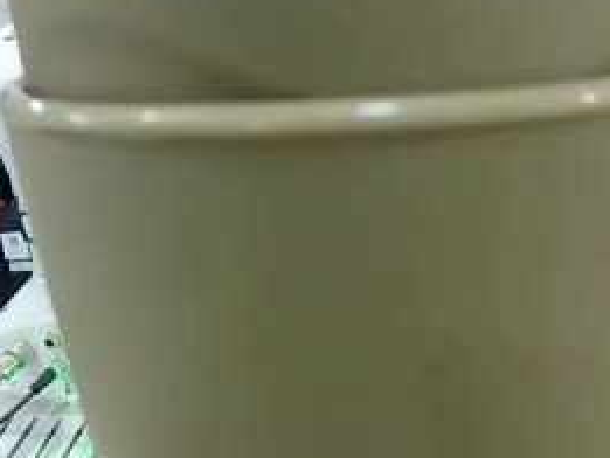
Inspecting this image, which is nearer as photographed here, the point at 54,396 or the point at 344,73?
the point at 344,73

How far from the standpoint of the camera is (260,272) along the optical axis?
0.06 metres

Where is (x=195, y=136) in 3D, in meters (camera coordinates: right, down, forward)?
(-0.008, -0.006, 0.058)

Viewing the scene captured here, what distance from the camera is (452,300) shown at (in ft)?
0.20

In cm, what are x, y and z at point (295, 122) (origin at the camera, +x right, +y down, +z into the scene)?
(-0.1, -0.7, 5.7)

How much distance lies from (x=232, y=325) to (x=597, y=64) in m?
0.03

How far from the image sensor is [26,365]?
0.86 m

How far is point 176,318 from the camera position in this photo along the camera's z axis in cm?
6.6

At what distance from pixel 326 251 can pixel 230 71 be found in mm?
15

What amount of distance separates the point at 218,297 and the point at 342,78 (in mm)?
19

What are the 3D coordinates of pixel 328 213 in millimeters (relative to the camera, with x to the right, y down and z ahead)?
(2, -1, 59)

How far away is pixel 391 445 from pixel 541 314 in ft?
0.05

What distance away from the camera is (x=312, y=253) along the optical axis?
60mm

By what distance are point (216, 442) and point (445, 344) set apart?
2.2cm

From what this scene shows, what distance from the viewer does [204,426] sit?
70 mm

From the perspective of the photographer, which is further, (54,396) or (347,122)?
(54,396)

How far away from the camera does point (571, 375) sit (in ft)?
0.22

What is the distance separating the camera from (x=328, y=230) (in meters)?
0.06

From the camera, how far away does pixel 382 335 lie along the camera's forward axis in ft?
0.20
